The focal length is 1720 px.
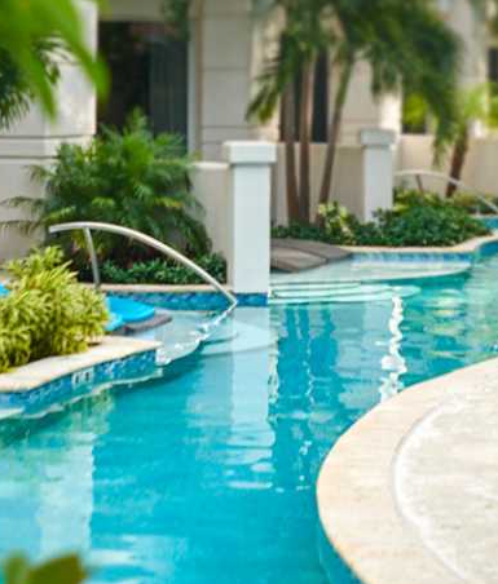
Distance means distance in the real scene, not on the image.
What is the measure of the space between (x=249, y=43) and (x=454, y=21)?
10.5 metres

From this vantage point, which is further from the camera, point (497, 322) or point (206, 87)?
point (206, 87)

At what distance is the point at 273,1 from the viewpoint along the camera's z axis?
25.4 m

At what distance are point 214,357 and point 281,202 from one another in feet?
38.6

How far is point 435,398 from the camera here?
1027 cm

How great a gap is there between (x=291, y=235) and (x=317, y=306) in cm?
626

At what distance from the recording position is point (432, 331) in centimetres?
1483

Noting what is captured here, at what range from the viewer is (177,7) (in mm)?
23719

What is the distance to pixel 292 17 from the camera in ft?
78.5

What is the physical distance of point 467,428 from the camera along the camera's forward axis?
371 inches

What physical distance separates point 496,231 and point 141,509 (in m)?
17.5

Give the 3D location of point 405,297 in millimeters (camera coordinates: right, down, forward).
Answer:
(1608, 62, 17735)

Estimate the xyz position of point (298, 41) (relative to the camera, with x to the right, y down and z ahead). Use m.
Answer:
(0.65, -3.32, 23.02)

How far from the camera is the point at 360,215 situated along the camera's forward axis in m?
24.5

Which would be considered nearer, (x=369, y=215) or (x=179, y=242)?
(x=179, y=242)

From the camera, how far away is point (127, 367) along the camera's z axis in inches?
478

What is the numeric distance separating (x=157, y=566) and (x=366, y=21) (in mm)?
17557

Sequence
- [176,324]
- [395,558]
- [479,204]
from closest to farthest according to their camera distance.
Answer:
[395,558] → [176,324] → [479,204]

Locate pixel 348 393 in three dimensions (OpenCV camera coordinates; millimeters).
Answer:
(667, 681, 11507)

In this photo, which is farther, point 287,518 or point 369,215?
point 369,215

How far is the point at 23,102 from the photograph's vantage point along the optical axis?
1428 centimetres

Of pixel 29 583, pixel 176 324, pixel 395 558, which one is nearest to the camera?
pixel 29 583

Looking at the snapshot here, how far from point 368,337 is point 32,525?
23.1 ft
